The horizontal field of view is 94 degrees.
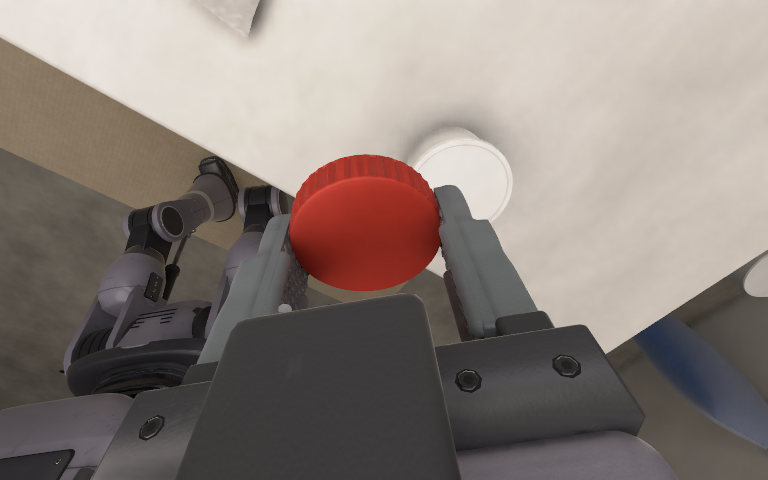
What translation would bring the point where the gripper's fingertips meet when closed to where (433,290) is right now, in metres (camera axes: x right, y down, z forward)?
(0.248, 0.252, 1.594)

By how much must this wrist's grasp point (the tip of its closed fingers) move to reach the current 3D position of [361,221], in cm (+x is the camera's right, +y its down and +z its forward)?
(-0.2, -0.1, -2.4)

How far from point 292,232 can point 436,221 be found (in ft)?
0.18

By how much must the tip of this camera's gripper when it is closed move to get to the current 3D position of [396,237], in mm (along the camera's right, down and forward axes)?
(12, 5, -17)

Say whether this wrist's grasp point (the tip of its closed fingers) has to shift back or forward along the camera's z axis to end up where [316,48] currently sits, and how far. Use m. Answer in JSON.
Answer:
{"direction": "forward", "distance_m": 0.236}

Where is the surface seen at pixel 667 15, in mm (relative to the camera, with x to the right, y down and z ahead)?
(309, -245, 392)

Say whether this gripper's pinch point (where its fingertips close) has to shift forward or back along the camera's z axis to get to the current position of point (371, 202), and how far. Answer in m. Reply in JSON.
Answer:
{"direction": "back", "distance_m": 0.029}

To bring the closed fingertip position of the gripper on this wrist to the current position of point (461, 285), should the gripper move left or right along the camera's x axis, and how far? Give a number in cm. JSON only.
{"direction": "right", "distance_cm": 2.9}

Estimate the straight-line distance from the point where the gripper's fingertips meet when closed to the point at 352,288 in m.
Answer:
0.03

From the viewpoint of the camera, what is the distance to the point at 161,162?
51.66 inches

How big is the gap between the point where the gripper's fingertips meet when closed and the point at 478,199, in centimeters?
29.2

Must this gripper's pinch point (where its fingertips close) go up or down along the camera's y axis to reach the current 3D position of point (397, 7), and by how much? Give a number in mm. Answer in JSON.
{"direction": "up", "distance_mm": 237}

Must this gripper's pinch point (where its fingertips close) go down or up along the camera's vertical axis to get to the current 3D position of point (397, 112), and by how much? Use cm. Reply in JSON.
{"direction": "up", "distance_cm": 14.9}

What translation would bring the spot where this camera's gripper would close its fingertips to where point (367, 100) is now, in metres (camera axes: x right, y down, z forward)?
(-0.013, -0.160, 0.269)

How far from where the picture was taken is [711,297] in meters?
1.88

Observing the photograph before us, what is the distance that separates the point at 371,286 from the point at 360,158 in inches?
2.27

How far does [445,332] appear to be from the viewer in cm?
193.1

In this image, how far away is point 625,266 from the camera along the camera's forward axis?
598mm

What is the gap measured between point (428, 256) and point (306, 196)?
5.6 cm

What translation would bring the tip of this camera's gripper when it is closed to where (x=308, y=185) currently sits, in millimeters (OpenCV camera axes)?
(-21, -14, -27)
